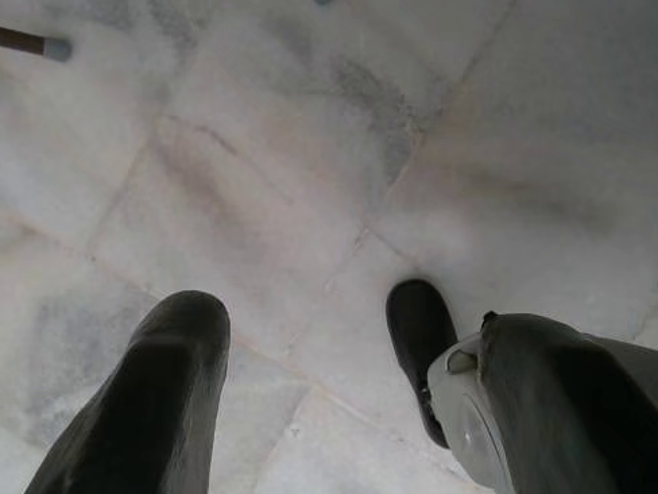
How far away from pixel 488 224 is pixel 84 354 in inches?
20.34

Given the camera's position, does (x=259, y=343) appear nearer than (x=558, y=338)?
No

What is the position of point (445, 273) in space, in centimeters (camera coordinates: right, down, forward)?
(13.5, 3.1, 64.2)

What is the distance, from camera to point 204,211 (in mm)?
655

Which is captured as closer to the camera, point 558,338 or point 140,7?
point 558,338

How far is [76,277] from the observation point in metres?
0.668

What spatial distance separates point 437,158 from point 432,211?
0.060 metres

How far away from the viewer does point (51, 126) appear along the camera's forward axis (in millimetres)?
654

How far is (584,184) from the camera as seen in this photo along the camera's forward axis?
0.629m

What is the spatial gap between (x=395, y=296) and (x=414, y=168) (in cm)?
14.9

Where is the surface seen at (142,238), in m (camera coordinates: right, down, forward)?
(-0.228, -0.011, 0.661)

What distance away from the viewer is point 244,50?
0.637m

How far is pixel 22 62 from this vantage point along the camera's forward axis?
0.654 meters

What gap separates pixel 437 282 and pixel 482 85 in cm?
22.6

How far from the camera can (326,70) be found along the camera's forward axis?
2.074 feet

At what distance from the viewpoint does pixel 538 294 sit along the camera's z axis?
2.090 feet

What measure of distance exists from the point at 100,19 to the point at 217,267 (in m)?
0.326

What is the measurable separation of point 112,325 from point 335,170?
0.334 m

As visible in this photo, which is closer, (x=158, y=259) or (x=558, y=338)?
(x=558, y=338)

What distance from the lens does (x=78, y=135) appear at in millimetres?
653

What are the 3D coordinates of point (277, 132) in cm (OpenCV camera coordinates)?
(-6.1, -13.2, 63.9)
